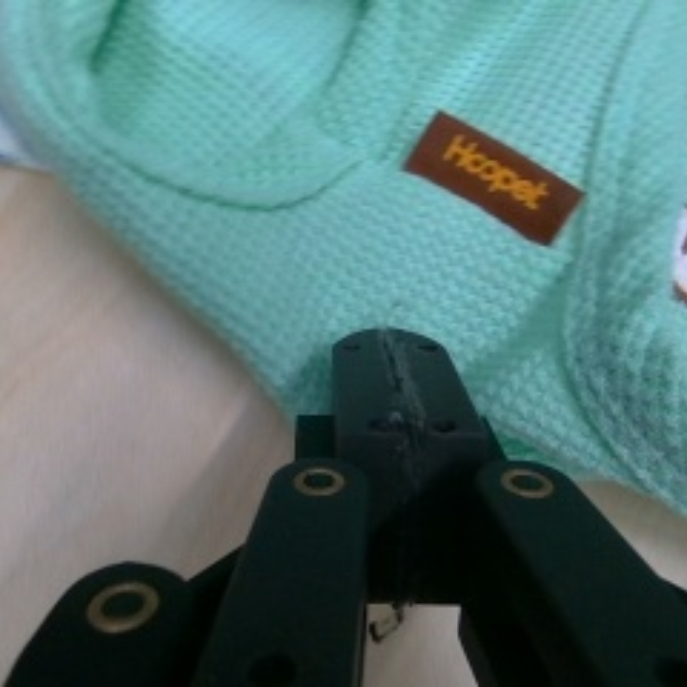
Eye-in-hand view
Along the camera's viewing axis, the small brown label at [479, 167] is 105 mm out.
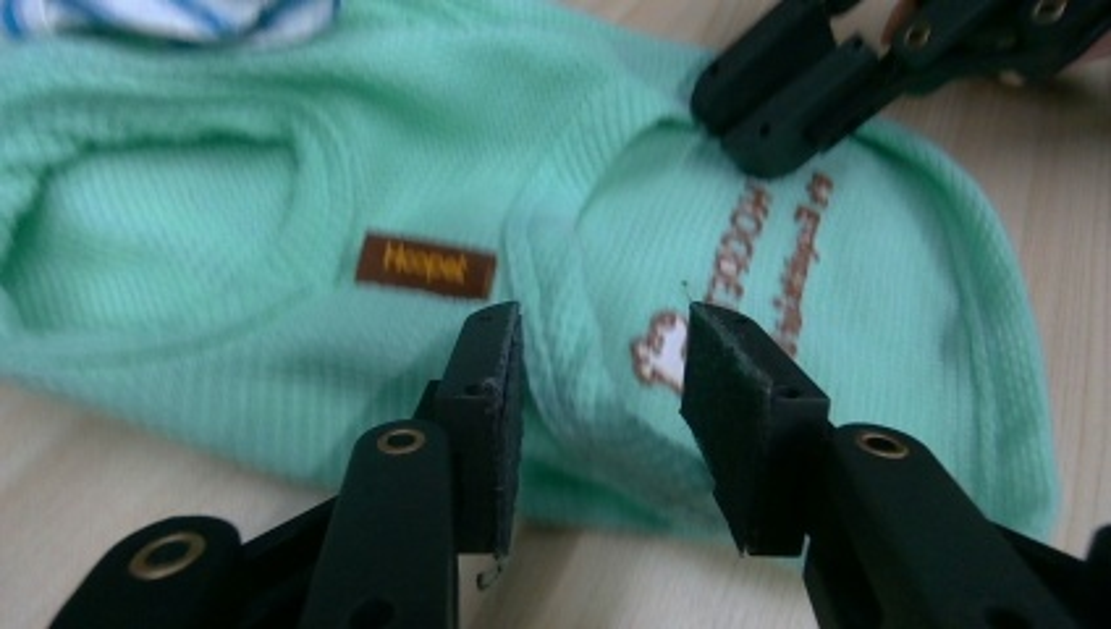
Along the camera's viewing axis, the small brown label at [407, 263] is 118 mm out.
